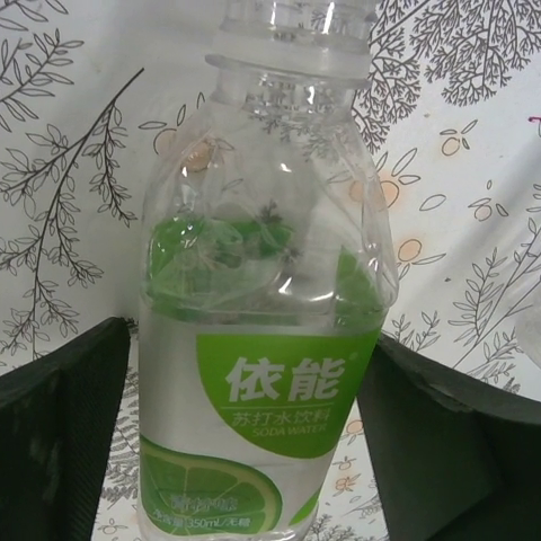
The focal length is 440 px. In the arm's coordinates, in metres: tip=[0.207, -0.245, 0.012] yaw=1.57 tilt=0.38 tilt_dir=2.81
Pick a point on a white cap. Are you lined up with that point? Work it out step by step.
White cap: at (316, 38)
Where the gripper would land: (236, 327)
Gap right in the image: about 0.022 m
Gap up in the image: about 0.086 m
Image right, in the arm's axes = (cos(yaw), sin(yaw)) = (cos(1.57), sin(1.57)) = (0.001, 1.000)
Image up, in the arm's axes = (-sin(yaw), cos(yaw)) = (-1.000, 0.001)
Move = gap right * image right + gap up * image up = 0.022 * (0.001, 1.000) + 0.086 * (-1.000, 0.001) = (-0.086, 0.022) m
New position = tip + move = (0.207, -0.245) + (-0.086, 0.022) = (0.121, -0.223) m
Length of the move = sqrt((-0.086)^2 + 0.022^2) = 0.089 m
Lined up (within 0.02 m)? 0.089 >= 0.02, so no
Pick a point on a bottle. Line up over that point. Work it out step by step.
Bottle: at (271, 267)
Where the gripper would land: (236, 327)
Gap right in the image: about 0.003 m
Gap up in the image: about 0.046 m
Image right, in the arm's axes = (cos(yaw), sin(yaw)) = (cos(1.57), sin(1.57)) = (0.001, 1.000)
Image up, in the arm's axes = (-sin(yaw), cos(yaw)) = (-1.000, 0.001)
Move = gap right * image right + gap up * image up = 0.003 * (0.001, 1.000) + 0.046 * (-1.000, 0.001) = (-0.046, 0.003) m
New position = tip + move = (0.207, -0.245) + (-0.046, 0.003) = (0.161, -0.242) m
Length of the move = sqrt((-0.046)^2 + 0.003^2) = 0.046 m
Lined up already (within 0.02 m)? 0.046 >= 0.02, so no
